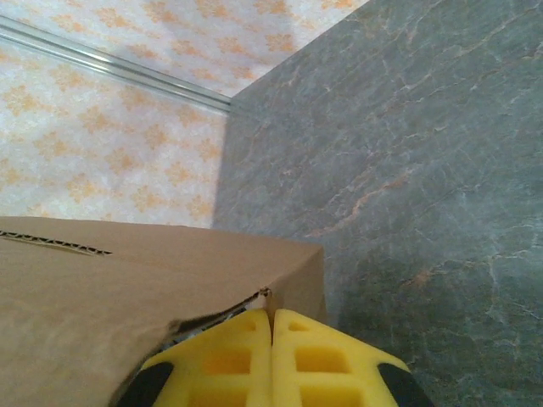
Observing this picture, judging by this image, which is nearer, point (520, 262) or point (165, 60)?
point (520, 262)

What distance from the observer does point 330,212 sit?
430mm

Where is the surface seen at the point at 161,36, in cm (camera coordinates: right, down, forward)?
(-20.3, -29.3, 58.8)

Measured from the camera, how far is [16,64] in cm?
61.0

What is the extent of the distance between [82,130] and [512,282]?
733 millimetres

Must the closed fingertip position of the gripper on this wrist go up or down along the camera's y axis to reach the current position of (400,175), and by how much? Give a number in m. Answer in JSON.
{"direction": "up", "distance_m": 0.061}

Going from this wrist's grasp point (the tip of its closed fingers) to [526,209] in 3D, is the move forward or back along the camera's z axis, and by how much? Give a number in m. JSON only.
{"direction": "forward", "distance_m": 0.150}

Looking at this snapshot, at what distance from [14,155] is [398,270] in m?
0.680

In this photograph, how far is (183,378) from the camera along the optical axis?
5.9cm

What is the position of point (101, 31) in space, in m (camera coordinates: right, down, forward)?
(-0.314, -0.306, 0.595)

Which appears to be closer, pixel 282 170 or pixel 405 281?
pixel 405 281

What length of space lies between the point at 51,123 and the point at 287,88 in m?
0.460

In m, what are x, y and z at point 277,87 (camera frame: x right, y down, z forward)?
(0.004, -0.209, 0.611)

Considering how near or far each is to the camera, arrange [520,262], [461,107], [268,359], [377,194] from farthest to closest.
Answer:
[377,194] → [461,107] → [520,262] → [268,359]

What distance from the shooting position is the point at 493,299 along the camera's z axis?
0.252m

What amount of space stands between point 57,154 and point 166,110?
0.241m

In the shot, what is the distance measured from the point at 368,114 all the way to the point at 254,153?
29.1 cm

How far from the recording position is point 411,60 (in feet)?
1.174

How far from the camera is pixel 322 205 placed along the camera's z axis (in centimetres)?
44.4

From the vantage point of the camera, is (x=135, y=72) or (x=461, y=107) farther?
(x=135, y=72)

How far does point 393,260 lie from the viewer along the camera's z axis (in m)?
0.335

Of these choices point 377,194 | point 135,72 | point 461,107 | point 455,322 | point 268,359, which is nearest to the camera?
point 268,359

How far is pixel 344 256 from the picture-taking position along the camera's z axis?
39.4 centimetres

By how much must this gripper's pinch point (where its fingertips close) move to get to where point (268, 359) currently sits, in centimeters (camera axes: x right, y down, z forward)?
(-0.2, -0.4, -2.7)

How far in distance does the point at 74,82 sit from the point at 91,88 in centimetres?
3.1

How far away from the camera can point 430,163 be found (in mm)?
318

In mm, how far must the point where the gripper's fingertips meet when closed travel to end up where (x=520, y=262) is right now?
233
